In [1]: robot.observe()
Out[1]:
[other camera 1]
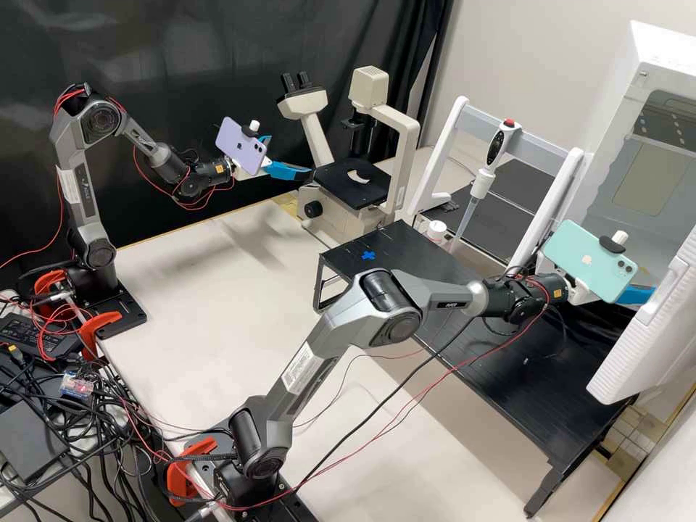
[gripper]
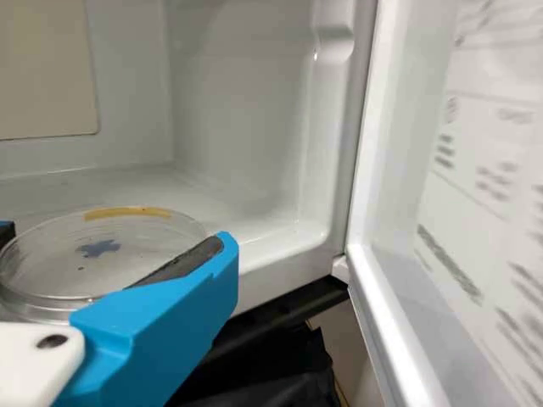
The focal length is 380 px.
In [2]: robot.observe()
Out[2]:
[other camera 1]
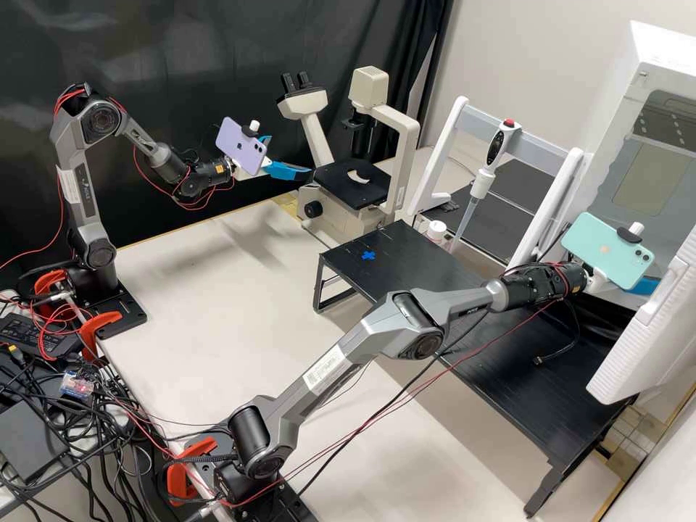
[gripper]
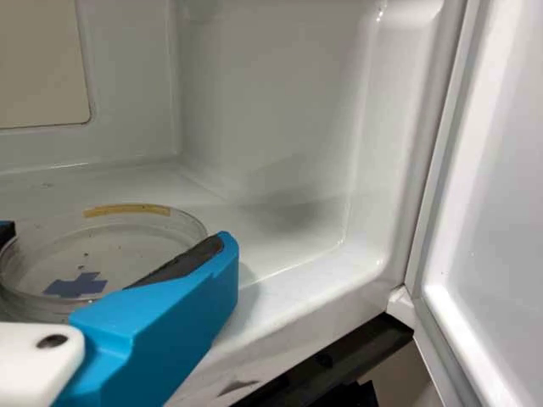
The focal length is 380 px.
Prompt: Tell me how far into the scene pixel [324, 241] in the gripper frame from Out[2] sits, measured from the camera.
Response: Around 254 mm.

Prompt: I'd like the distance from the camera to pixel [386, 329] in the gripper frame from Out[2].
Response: 245 mm, roughly.

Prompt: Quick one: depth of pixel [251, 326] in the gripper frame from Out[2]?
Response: Looks like 176 mm.

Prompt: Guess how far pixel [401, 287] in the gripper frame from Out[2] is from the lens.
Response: It's about 240 mm away.

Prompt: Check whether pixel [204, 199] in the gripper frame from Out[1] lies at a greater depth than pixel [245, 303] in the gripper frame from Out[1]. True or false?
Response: True.

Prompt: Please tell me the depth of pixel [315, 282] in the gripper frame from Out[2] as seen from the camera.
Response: The depth is 210 mm.

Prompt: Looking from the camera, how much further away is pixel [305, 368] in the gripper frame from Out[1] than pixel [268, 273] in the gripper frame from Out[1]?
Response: Approximately 63 mm.

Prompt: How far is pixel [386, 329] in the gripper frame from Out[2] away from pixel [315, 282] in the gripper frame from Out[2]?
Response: It comes to 71 mm.

